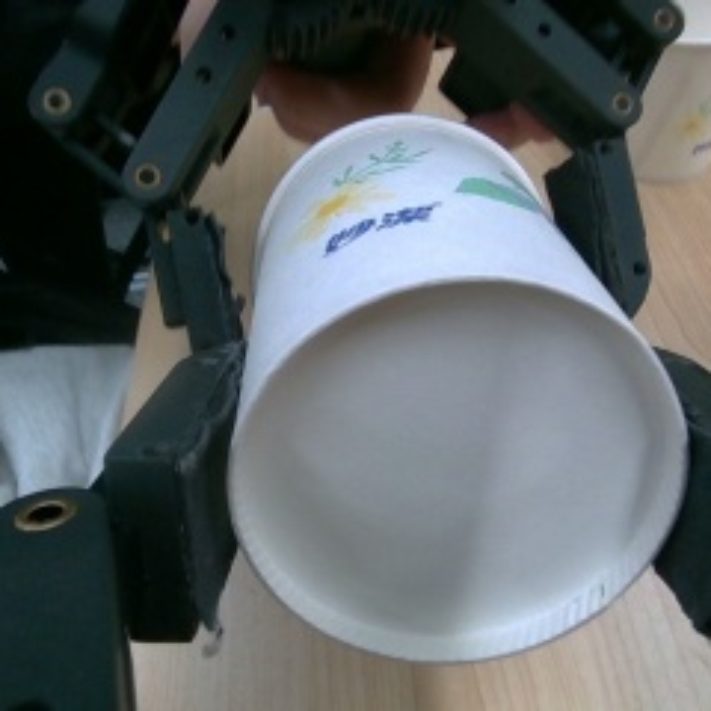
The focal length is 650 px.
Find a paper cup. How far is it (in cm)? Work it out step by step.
Pixel: (454, 481)
Edges: (238, 534), (594, 279)
Apparent size = √((594 - 238)² + (534 - 279)²) = 438 px
Physical size ≈ 5.1 cm
Depth = focal length · physical size / apparent size = 650 · 5.1 / 438 = 7.6 cm
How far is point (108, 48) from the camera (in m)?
0.13
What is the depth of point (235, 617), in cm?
22.5
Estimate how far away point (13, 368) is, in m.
0.31
